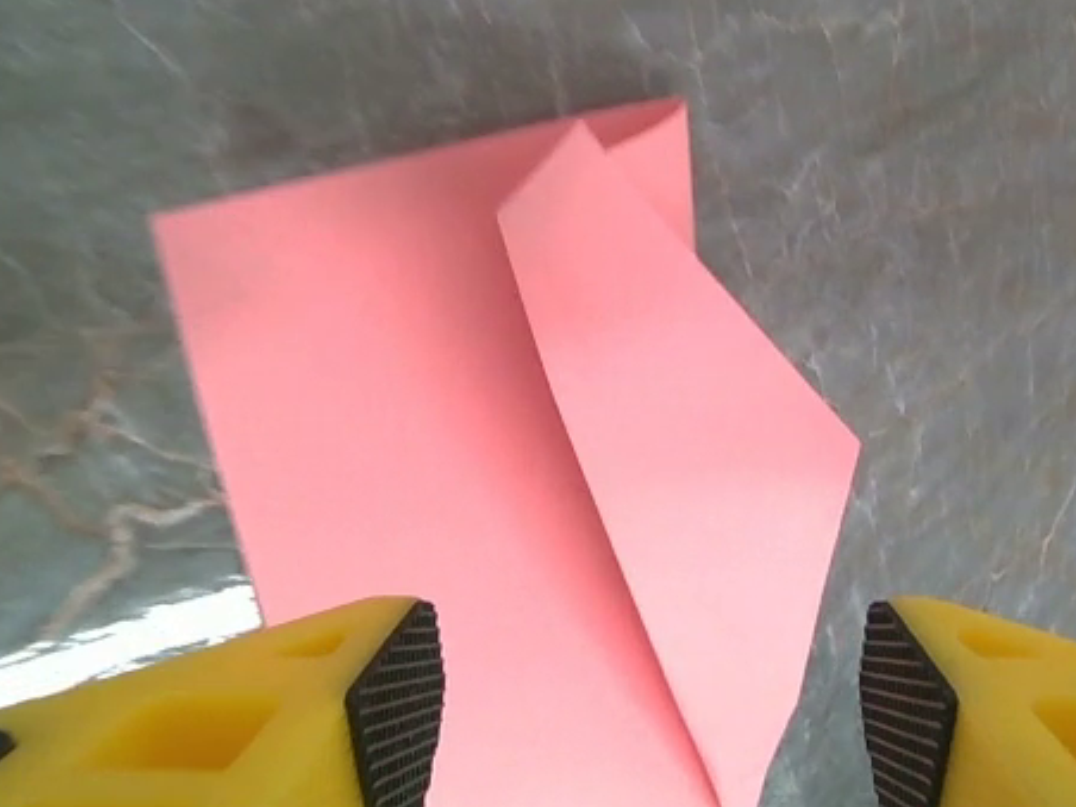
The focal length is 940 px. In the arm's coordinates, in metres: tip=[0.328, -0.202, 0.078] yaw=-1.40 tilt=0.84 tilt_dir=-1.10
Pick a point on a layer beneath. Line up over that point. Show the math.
Layer beneath: pixel (482, 432)
Where the gripper would land: (325, 460)
Error right in the image: about 0.028 m
Error up in the image: about -0.003 m
Image right, in the arm's axes = (cos(yaw), sin(yaw)) = (cos(-1.40), sin(-1.40)) = (0.170, -0.985)
Image up, in the arm's axes = (-sin(yaw), cos(yaw)) = (0.985, 0.170)
Move = error right * image right + error up * image up = 0.028 * (0.170, -0.985) + (-0.003) * (0.985, 0.170) = (0.002, -0.028) m
New position = tip + move = (0.328, -0.202) + (0.002, -0.028) = (0.330, -0.230) m
Distance to move = sqrt(0.002^2 + (-0.028)^2) = 0.028 m
Lined up to begin with (within 0.02 m)? 0.028 >= 0.02, so no
